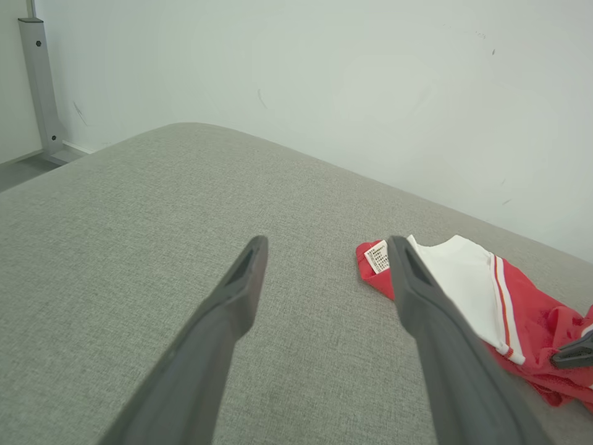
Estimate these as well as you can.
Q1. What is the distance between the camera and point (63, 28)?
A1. 651 millimeters.

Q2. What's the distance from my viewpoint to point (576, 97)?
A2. 460 millimeters.

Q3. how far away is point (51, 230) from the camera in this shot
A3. 246 millimeters.

